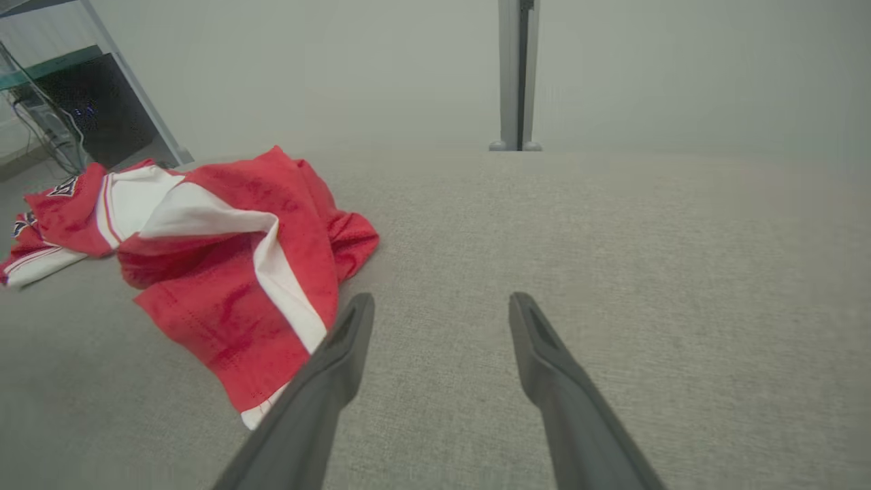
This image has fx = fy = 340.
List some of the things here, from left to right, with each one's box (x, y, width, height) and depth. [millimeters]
- red and white jersey: [0, 160, 183, 126], 387 mm
- red and white jersey: [118, 147, 260, 282], 219 mm

